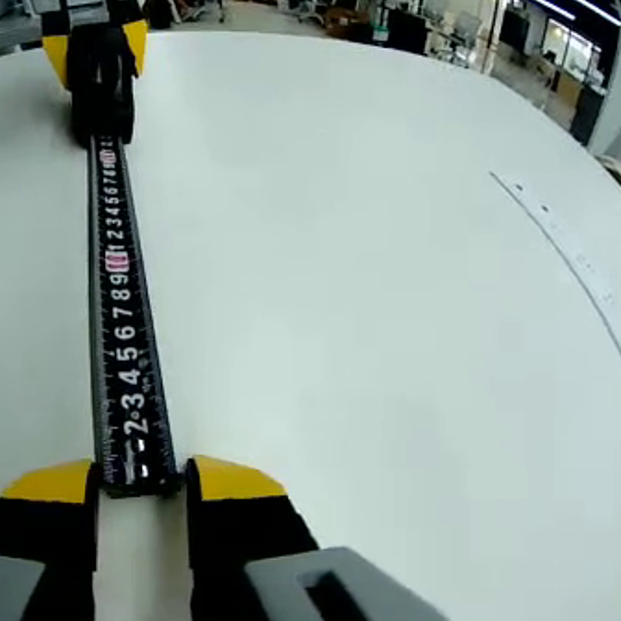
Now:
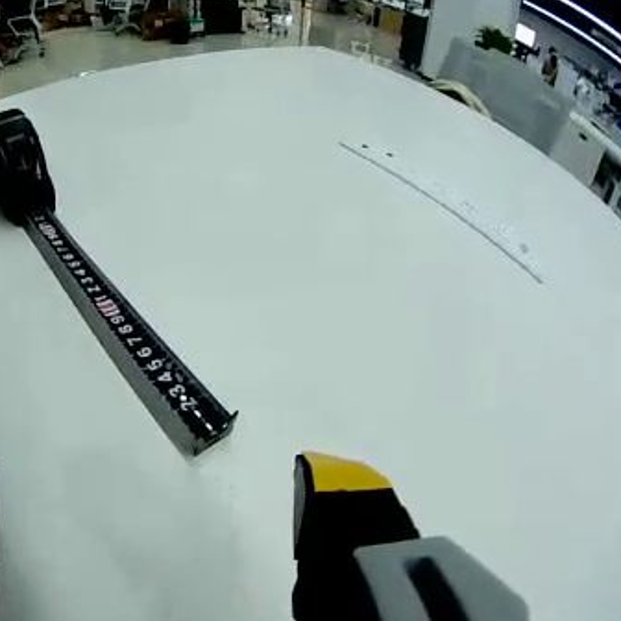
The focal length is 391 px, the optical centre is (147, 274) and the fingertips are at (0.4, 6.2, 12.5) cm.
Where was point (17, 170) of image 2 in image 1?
[94, 83]
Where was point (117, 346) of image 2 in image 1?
[98, 314]
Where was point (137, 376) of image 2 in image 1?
[99, 360]
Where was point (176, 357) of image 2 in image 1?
[156, 355]
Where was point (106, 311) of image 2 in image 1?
[112, 265]
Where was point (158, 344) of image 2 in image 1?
[146, 328]
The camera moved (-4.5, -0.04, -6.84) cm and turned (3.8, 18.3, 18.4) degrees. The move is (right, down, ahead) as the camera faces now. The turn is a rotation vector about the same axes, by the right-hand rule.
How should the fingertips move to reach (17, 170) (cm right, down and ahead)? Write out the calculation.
Match in image 1: (94, 83)
Lens distortion: large, but it has little effect on this depth
Without the rotation = (94, 83) rotated by (-3.8, -18.3, -18.4) degrees = (-100, 142)
Shift in x = -100 - 17 = -117 px
Pixels from centre = -100 - 147 = -247 px
Depth = (focal length · move right - pixels from centre · move ahead) / shift = (391 · (-4.5) - (-247) · (-6.84)) / (-117) = (-1759.5 - 1689.48) / (-117) = -3448.98 / (-117) = 29.5 cm
Right of the camera ≈ -10.4 cm
Down from the camera ≈ -8.4 cm
Offset = (right, down, depth) - fingertips = (-10.4, -8.4, 29.5) - (0.4, 6.2, 12.5) = (-10.8, -14.6, 17.0) cm
Is that point where the fingertips would close? no
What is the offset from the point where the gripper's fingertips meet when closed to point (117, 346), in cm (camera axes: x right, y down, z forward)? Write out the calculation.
Match in image 1: (98, 314)
Lens distortion: small
Without the rotation = (98, 314) rotated by (-3.8, -18.3, -18.4) degrees = (-16, 381)
Shift in x = -16 - 117 = -133 px
Pixels from centre = -16 - 147 = -163 px
Depth = (focal length · move right - pixels from centre · move ahead) / shift = (391 · (-4.5) - (-163) · (-6.84)) / (-133) = (-1759.5 - 1114.92) / (-133) = -2874.42 / (-133) = 21.6 cm
Right of the camera = (x - centre x) · depth / focal length = (117 - 147) · 21.6 / 391 = -1.7 cm
Down from the camera = (y - centre y) · depth / focal length = (346 - 274) · 21.6 / 391 = 4.0 cm
Offset = (right, down, depth) - fingertips = (-1.7, 4.0, 21.6) - (0.4, 6.2, 12.5) = (-2.1, -2.2, 9.1) cm
Is that point where the fingertips would close? no
